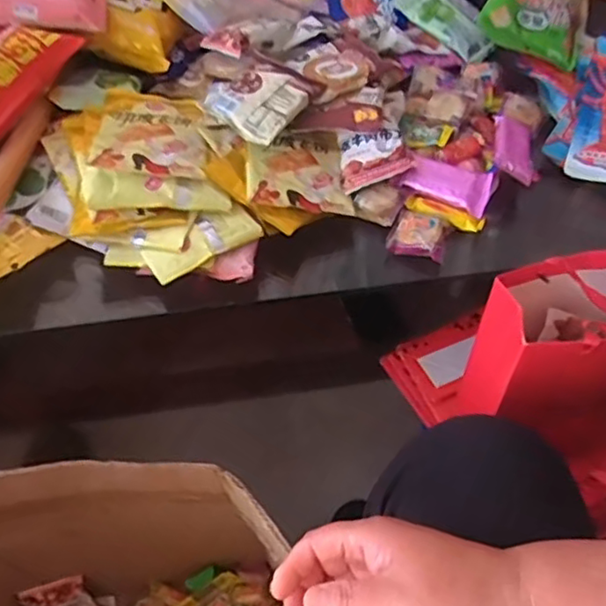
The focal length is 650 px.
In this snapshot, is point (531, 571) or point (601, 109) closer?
point (531, 571)

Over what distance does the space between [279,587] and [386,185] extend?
1.309 feet

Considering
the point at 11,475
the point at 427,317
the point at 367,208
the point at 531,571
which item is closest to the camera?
the point at 531,571

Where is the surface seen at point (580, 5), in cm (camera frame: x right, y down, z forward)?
(33.3, -35.6, 77.1)

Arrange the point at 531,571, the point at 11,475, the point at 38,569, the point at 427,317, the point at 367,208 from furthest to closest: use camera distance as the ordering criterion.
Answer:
the point at 427,317
the point at 38,569
the point at 367,208
the point at 11,475
the point at 531,571

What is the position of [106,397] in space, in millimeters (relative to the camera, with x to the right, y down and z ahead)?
(-304, 148, 1017)

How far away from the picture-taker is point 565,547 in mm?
381

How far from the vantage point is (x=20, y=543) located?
28.54 inches

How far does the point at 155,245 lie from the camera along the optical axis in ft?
1.952

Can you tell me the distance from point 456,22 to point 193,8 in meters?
0.314

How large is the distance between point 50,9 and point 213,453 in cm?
66.6

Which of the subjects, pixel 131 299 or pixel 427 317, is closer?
pixel 131 299

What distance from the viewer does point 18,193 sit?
0.656 meters

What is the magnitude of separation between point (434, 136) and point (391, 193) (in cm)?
7.7

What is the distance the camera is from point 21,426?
1031 millimetres

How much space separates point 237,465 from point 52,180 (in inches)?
22.37

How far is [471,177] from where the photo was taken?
0.629 m

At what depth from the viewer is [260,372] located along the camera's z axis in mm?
1018

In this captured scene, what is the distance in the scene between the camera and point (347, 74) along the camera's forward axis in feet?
2.243

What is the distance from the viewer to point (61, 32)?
68.4cm

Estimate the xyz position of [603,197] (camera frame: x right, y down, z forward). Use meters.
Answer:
(0.313, -0.110, 0.660)

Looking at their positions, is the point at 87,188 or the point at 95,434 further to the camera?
the point at 95,434

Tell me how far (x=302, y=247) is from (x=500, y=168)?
0.689ft
